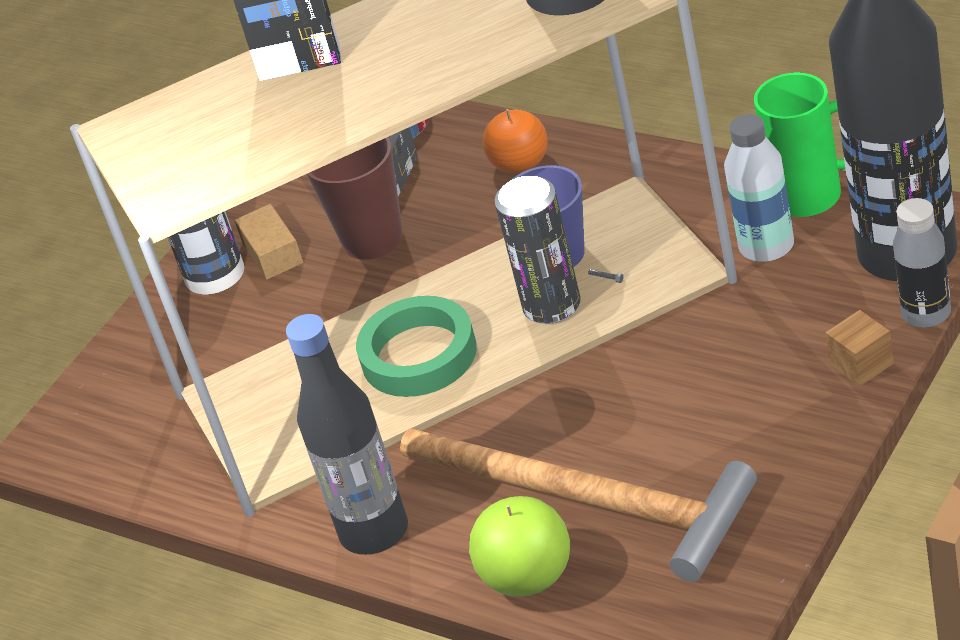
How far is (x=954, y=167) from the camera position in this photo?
3.317m

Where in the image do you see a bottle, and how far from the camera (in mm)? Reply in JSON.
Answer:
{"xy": [757, 192], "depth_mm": 2140}

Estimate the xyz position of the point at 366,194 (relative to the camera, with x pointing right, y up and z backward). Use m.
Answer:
(-0.104, 0.115, -2.247)

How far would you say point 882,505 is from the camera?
2897 mm

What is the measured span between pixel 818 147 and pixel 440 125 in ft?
1.410

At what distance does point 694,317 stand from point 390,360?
0.273 meters

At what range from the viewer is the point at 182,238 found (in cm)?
227.4

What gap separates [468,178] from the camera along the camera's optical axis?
2368mm

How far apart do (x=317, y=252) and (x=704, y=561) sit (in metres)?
0.582

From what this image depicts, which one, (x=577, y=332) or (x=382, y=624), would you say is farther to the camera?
(x=382, y=624)

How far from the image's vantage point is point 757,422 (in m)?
2.048

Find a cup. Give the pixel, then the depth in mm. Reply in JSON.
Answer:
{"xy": [362, 200], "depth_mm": 2250}

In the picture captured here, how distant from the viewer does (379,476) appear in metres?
1.982

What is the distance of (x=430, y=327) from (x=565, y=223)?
0.505 ft

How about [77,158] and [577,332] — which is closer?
[577,332]

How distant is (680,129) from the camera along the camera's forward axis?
11.475 ft

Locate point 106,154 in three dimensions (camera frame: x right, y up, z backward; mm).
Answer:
(-301, 133, -1977)

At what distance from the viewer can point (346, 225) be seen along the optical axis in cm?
227.6
